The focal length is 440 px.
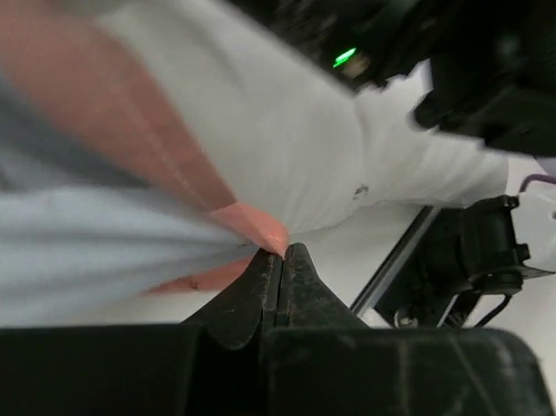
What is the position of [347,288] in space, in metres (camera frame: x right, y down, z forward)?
(0.072, 0.083, 0.445)

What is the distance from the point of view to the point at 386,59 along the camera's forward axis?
11.4 cm

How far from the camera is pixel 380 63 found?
115 millimetres

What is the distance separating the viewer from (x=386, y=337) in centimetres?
3.4

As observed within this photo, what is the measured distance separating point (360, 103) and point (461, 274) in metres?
0.245

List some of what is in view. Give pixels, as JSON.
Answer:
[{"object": "pillowcase", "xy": [81, 150]}]

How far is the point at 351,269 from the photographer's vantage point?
17.92 inches

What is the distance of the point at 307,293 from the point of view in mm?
96

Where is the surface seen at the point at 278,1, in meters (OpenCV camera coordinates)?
(0.000, -0.053, 0.111)

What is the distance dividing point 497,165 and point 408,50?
372mm

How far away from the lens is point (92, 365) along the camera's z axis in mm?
34

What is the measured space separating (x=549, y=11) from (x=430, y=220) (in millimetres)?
426

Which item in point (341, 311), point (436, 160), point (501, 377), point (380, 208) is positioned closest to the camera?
point (501, 377)

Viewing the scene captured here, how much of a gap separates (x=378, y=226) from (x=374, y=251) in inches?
1.21

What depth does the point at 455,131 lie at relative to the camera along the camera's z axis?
5.21 inches

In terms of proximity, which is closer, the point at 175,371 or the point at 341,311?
the point at 175,371

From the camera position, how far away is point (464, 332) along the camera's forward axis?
0.109ft

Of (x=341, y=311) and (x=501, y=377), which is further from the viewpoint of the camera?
(x=341, y=311)
